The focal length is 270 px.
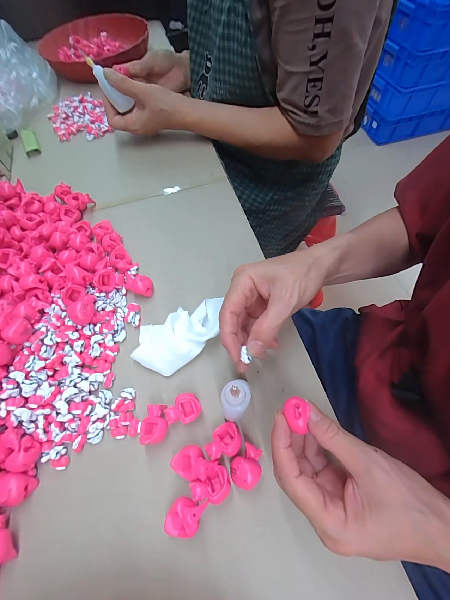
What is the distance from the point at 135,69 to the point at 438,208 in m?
0.532

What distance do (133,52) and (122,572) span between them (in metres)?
0.833

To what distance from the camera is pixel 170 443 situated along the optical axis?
244 millimetres

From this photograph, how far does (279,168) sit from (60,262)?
421 mm

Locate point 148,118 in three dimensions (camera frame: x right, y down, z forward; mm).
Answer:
(-120, -283, 415)

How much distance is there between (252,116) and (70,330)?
1.325 feet

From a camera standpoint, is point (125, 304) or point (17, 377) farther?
point (125, 304)

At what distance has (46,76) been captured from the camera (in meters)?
0.542

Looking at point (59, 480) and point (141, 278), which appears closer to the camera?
point (59, 480)

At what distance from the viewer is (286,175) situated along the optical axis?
0.529 meters

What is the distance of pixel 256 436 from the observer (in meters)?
0.243

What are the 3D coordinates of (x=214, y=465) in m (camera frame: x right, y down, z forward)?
(-0.008, 0.135, 0.216)

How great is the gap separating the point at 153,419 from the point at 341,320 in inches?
12.08

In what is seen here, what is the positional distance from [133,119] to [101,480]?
0.485m

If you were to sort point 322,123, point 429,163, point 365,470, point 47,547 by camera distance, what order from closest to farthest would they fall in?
point 365,470
point 47,547
point 429,163
point 322,123

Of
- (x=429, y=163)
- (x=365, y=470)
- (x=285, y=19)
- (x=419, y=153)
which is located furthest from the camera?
(x=419, y=153)

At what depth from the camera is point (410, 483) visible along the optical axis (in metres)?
0.166

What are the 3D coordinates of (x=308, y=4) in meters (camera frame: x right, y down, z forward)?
(0.094, -0.331, 0.297)

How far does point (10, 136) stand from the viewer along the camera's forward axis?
497mm

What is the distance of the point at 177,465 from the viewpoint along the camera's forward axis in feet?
0.736

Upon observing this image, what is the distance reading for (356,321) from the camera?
405mm

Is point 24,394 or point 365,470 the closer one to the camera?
point 365,470

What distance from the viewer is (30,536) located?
220 mm
